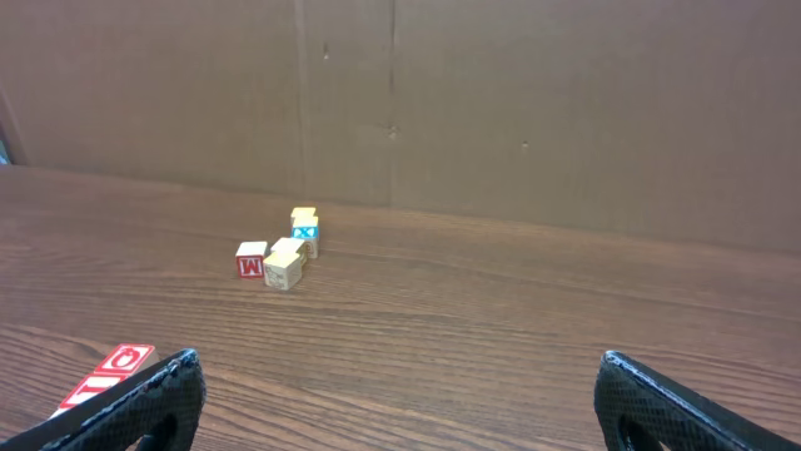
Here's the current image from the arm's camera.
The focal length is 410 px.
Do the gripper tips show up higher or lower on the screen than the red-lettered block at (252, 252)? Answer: lower
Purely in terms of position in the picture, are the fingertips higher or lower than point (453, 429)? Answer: higher
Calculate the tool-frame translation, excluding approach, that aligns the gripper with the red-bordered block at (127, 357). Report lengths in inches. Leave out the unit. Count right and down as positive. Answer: -8.1, 5.8
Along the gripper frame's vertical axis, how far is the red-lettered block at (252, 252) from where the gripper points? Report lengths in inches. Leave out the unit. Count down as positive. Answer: 5.8
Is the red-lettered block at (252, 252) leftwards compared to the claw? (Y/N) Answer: Y
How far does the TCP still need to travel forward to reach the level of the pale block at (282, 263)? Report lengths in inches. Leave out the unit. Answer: 12.0
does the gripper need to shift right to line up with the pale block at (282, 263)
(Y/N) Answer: N
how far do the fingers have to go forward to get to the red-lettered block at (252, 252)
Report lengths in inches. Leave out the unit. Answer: 12.9
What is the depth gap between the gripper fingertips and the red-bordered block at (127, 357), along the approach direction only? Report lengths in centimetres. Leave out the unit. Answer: 16.3
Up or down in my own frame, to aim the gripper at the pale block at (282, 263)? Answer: down
